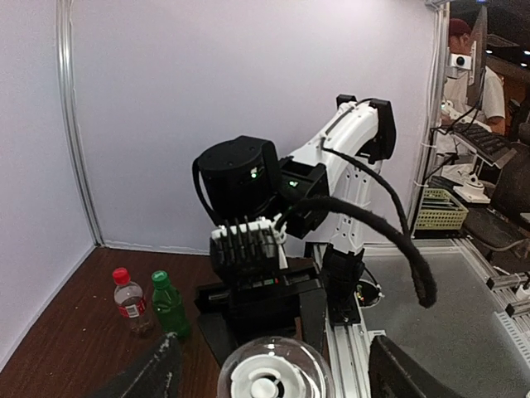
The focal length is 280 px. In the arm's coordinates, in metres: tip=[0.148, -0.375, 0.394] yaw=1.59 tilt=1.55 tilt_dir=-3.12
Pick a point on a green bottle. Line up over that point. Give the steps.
Green bottle: pixel (168, 307)
Where the gripper would land: (275, 371)
Error right in the image ≈ -0.201 m
Error up in the image ≈ 0.278 m
Image right, in the arm's axes = (cos(yaw), sin(yaw)) = (cos(1.59), sin(1.59)) = (-0.019, 1.000)
Image up, in the arm's axes = (-sin(yaw), cos(yaw)) = (-1.000, -0.019)
Move = error right * image right + error up * image up = -0.201 * (-0.019, 1.000) + 0.278 * (-1.000, -0.019) = (-0.274, -0.206) m
Goal = tip + move = (0.148, -0.375) + (-0.274, -0.206) = (-0.126, -0.581) m
Distance to move = sqrt((-0.274)^2 + (-0.206)^2) = 0.343 m
Lined up before moving (within 0.02 m)? 0.343 >= 0.02, so no
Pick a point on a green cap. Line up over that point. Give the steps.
Green cap: pixel (161, 279)
Where the gripper would land: (275, 371)
Error right in the image ≈ -0.204 m
Error up in the image ≈ 0.287 m
Image right, in the arm's axes = (cos(yaw), sin(yaw)) = (cos(1.59), sin(1.59)) = (-0.019, 1.000)
Image up, in the arm's axes = (-sin(yaw), cos(yaw)) = (-1.000, -0.019)
Move = error right * image right + error up * image up = -0.204 * (-0.019, 1.000) + 0.287 * (-1.000, -0.019) = (-0.283, -0.209) m
Goal = tip + move = (0.148, -0.375) + (-0.283, -0.209) = (-0.135, -0.584) m
Distance to move = sqrt((-0.283)^2 + (-0.209)^2) = 0.352 m
Lined up before moving (within 0.02 m)? 0.352 >= 0.02, so no
